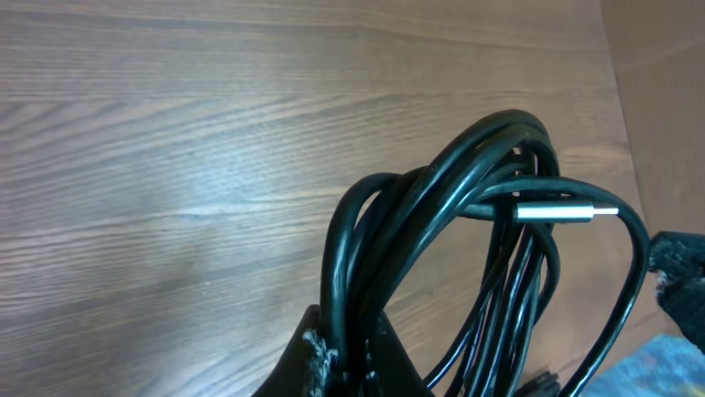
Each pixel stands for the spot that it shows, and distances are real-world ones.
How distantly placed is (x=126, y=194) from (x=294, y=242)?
186mm

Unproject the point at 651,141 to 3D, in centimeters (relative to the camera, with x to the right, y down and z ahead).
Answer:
(64.2, -12.4, 76.4)

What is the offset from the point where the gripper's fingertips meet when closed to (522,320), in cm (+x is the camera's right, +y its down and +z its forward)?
(6.8, 1.4, 4.6)

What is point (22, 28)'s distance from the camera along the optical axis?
341 millimetres

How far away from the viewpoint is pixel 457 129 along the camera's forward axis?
57.3cm

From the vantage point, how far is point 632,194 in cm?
78.2

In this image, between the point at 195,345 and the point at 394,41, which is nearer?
the point at 195,345

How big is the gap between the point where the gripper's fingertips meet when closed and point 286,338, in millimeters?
359

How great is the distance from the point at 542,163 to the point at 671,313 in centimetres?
10.2

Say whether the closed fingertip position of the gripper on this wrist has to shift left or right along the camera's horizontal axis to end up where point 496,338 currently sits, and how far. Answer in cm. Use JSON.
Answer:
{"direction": "right", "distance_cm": 5.8}

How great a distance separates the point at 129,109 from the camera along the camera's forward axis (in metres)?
0.373

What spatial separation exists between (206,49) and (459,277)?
1.517 feet

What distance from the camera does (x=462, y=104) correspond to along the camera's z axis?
0.582 metres

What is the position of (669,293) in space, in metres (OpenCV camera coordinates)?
(0.134, 0.040, 0.151)

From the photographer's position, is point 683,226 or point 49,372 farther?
point 683,226

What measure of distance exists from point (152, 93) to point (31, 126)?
4.34 inches

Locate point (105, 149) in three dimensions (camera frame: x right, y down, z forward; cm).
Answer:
(-25.2, -5.0, 36.0)

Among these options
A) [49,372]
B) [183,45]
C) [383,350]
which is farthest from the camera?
[183,45]

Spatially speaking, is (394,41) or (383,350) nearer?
(383,350)

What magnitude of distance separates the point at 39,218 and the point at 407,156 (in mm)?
426

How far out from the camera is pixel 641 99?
0.768 meters

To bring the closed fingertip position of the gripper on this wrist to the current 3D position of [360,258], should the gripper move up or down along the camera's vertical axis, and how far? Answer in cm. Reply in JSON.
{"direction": "up", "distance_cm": 1.9}

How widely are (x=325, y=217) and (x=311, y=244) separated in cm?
3.8

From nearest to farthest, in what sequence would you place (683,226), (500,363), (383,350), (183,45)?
1. (383,350)
2. (500,363)
3. (183,45)
4. (683,226)

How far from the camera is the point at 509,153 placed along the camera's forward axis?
106 millimetres

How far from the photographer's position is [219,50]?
421mm

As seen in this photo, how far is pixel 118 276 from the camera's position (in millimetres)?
354
